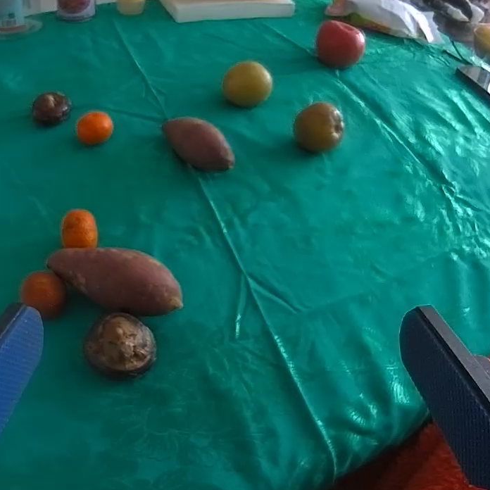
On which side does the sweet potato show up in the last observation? left
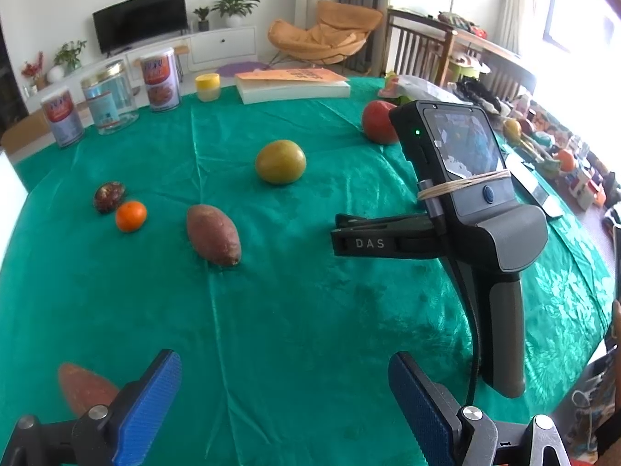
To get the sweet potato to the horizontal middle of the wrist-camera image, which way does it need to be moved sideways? right
